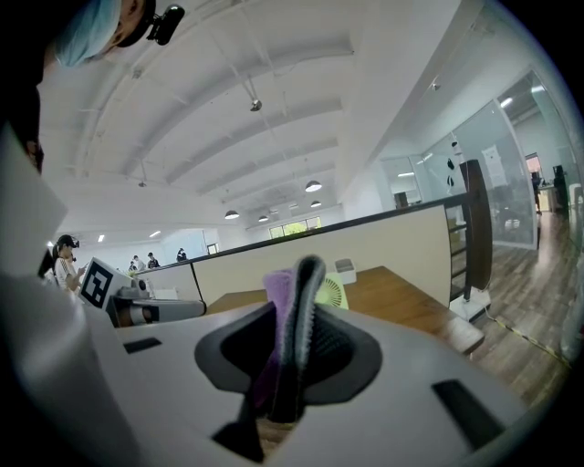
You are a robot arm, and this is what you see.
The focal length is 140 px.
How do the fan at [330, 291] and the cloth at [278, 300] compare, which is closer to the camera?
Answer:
The cloth.
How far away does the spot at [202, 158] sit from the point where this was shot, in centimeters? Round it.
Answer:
314 centimeters.
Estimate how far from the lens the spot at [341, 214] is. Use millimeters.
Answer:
5673 millimeters.
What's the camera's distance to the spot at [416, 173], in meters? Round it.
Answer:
2.89 meters.
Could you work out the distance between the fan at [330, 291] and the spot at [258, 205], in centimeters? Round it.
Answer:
627 centimeters.
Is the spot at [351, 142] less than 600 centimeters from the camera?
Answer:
Yes.
